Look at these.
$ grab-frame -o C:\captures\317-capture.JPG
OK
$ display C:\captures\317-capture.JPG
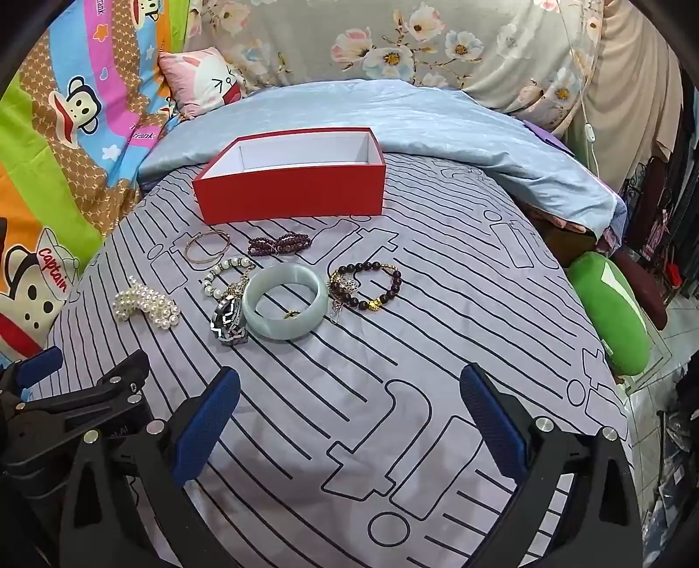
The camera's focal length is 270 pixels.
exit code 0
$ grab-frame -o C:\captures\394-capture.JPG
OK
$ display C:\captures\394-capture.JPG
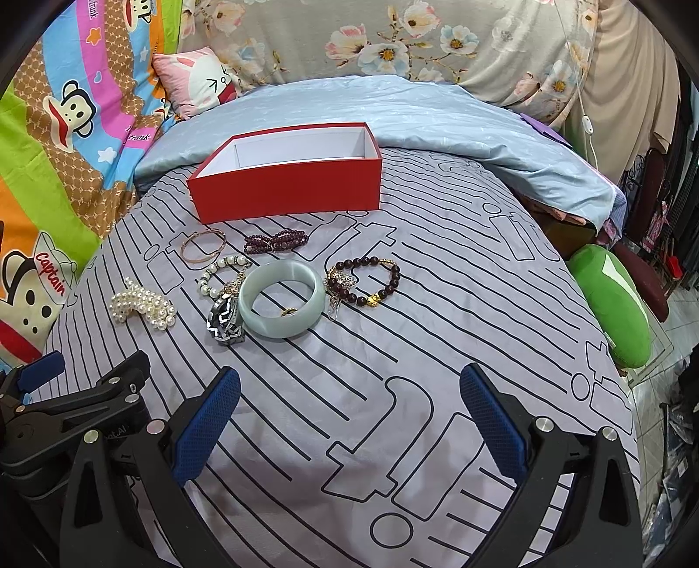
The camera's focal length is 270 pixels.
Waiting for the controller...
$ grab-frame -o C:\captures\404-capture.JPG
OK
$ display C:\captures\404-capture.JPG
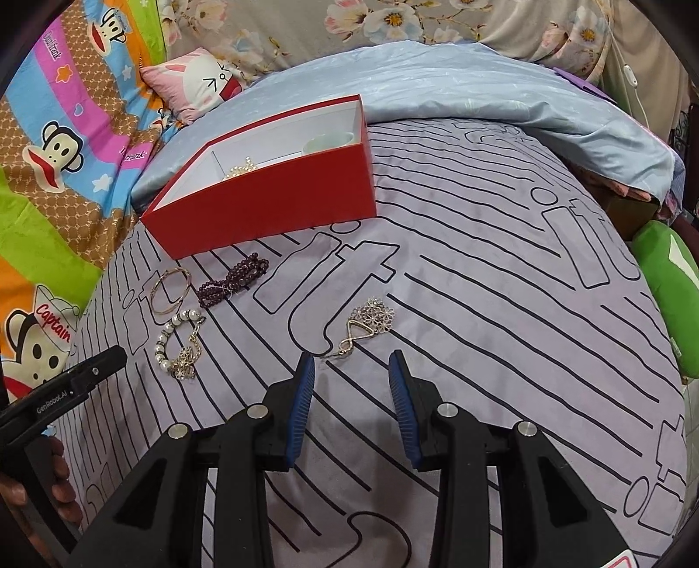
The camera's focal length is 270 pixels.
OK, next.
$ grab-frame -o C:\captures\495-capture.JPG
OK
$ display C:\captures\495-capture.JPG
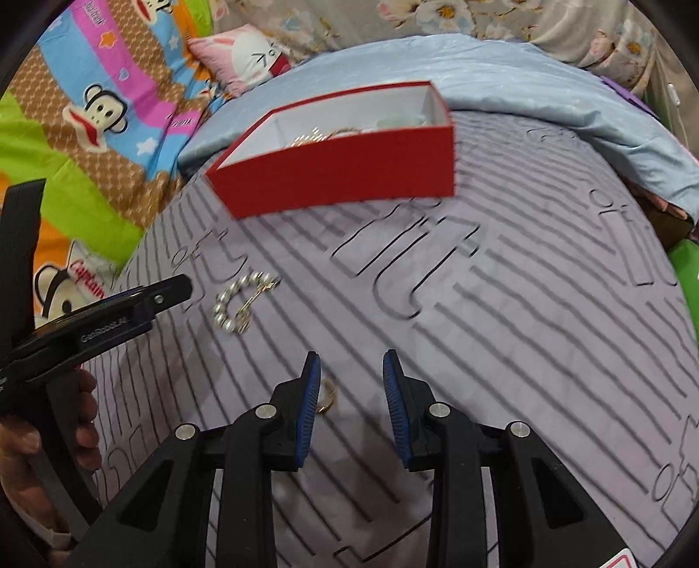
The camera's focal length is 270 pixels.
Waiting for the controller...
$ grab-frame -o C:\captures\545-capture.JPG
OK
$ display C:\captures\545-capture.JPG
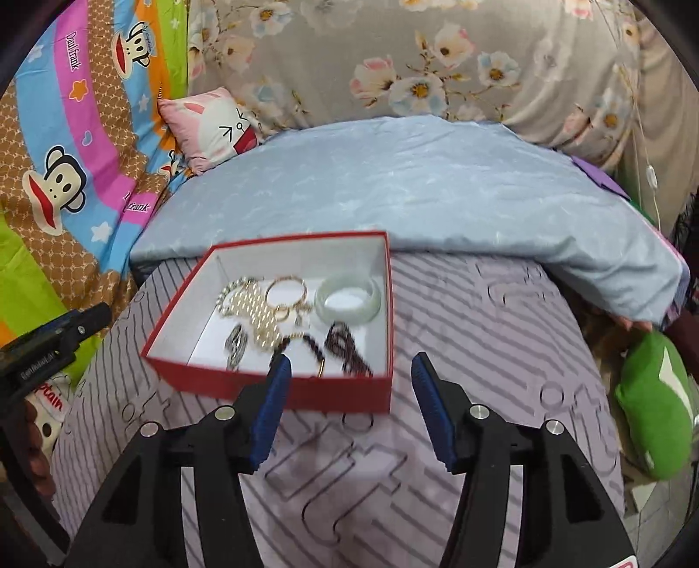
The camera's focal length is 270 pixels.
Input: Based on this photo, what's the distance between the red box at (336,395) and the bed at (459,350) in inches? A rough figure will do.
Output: Around 5 inches.
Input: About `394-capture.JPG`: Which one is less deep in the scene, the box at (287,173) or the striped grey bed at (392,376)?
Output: The striped grey bed sits closer.
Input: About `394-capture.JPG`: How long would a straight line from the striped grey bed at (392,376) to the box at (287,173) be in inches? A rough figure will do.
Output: ~9 inches
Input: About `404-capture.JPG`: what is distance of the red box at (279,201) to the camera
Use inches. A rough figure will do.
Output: Somewhere near 8 inches.
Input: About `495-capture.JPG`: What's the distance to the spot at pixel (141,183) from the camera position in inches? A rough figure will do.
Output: Maybe 17 inches.
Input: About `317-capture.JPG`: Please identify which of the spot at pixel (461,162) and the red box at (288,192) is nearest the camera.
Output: Going with the red box at (288,192).
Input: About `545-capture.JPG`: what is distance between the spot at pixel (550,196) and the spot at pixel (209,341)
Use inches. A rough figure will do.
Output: About 26 inches apart.
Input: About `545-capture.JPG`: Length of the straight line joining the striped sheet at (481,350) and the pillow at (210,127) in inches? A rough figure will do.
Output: That's roughly 40 inches.
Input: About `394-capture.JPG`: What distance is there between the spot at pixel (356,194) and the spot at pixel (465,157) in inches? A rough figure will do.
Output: roughly 13 inches
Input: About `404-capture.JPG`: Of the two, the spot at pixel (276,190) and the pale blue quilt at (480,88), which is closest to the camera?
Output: Closer: the spot at pixel (276,190)
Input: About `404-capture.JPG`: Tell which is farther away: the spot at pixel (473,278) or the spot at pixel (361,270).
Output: Looks like the spot at pixel (361,270).
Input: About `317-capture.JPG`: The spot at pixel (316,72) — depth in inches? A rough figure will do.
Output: 36 inches, roughly.
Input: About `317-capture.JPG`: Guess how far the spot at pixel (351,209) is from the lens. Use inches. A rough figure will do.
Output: Approximately 12 inches.
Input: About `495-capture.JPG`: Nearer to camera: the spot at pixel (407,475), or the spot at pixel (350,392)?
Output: Closer: the spot at pixel (407,475)
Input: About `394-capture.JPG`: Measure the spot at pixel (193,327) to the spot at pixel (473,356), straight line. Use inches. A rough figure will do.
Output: I get 9 inches.
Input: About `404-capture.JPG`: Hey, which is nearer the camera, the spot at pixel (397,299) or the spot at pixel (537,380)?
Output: The nearer one is the spot at pixel (537,380).
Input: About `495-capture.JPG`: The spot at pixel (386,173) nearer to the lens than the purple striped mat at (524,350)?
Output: no
